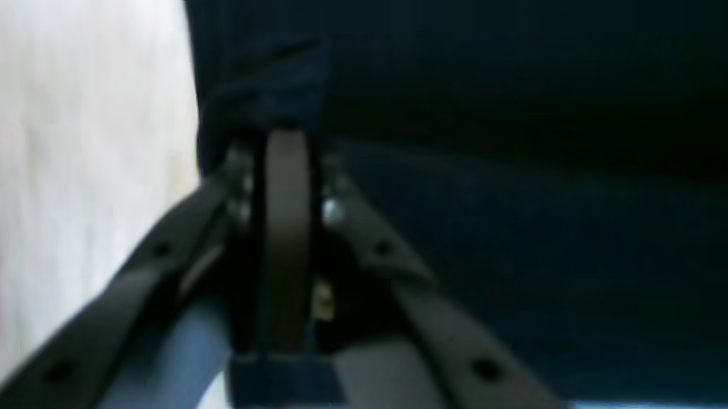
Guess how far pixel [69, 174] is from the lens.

0.218 m.

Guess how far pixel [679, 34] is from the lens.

0.209 m.

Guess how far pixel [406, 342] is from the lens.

0.072 m.

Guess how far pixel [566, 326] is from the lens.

0.213 m.

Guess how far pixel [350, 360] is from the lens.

0.097 m.

